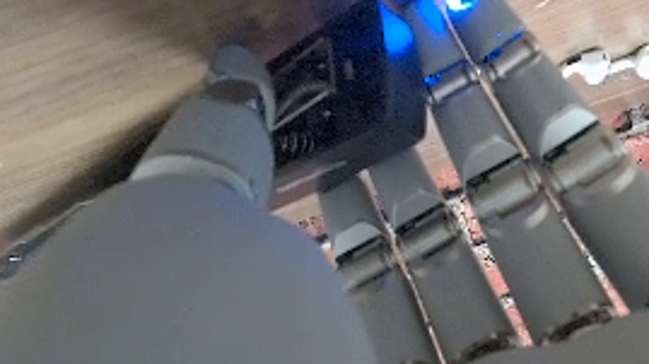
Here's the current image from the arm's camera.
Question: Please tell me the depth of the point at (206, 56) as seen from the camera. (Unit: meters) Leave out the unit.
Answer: 0.146

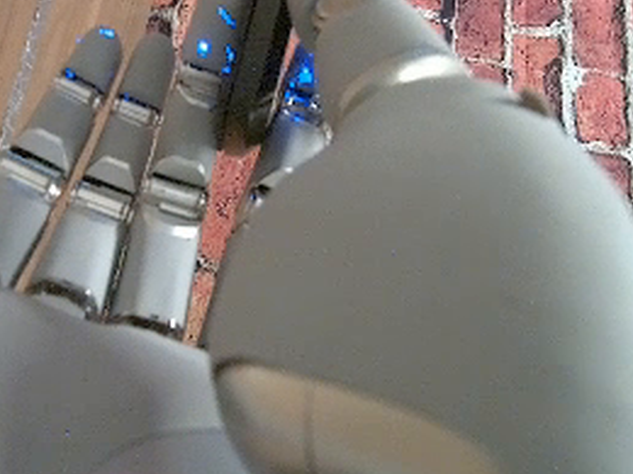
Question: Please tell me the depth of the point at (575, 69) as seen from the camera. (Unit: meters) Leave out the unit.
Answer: 0.703

